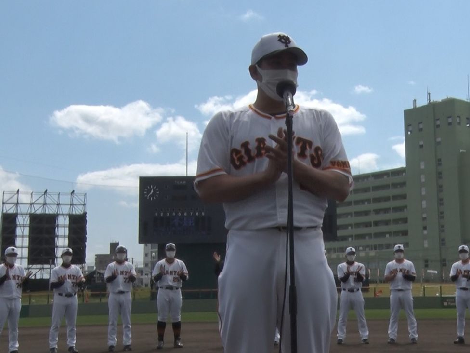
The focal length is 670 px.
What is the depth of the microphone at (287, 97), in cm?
342.4
